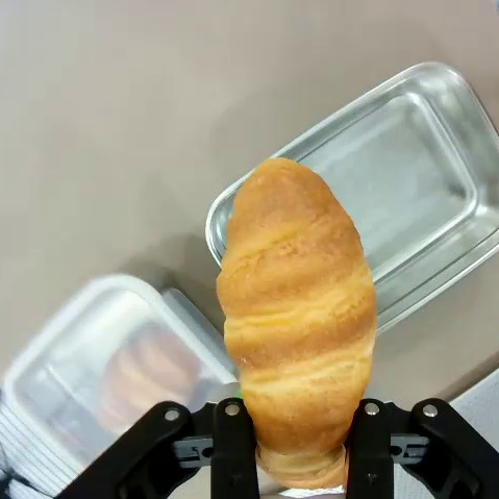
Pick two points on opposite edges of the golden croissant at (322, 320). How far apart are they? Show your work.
Physical size ≈ 4.4 cm
Opposite edges: (224, 337), (376, 312)
Size in pixels = √((376 − 224)² + (337 − 312)²) = 154 px
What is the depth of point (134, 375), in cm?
25.2
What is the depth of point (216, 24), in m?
0.23
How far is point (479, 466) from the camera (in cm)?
7.4
